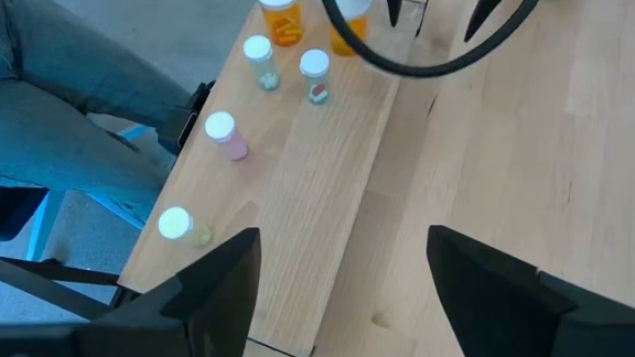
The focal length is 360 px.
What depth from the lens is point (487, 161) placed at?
0.40 metres

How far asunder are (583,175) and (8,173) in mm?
855

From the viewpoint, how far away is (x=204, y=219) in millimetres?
355

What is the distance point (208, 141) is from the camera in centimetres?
38.3

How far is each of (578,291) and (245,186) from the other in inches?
12.68

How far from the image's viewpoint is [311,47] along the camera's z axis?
41.2 centimetres

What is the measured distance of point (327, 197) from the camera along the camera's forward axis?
1.159 feet

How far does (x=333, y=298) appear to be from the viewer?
14.39 inches

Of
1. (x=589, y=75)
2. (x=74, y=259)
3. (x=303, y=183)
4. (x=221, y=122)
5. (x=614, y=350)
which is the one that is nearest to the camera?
(x=614, y=350)

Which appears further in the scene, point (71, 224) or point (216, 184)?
point (71, 224)

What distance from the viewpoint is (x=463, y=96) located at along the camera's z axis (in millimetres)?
427

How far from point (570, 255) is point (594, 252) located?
0.02 m

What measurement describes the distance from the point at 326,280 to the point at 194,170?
0.18 metres

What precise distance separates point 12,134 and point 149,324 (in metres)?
0.72

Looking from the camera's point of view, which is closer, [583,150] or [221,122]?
[221,122]

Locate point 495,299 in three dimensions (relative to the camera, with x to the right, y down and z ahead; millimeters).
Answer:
(37, 25, 74)

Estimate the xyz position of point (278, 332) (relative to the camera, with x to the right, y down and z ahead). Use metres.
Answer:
(-0.035, 0.137, 0.315)

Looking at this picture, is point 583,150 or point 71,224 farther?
point 71,224

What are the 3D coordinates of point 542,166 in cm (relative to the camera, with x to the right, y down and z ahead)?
(24.9, -1.3, 39.1)

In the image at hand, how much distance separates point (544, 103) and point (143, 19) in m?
1.65

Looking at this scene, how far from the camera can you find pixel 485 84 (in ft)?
1.41

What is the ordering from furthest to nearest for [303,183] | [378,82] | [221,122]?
[378,82]
[303,183]
[221,122]

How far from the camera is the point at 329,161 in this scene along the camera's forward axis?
36.6cm
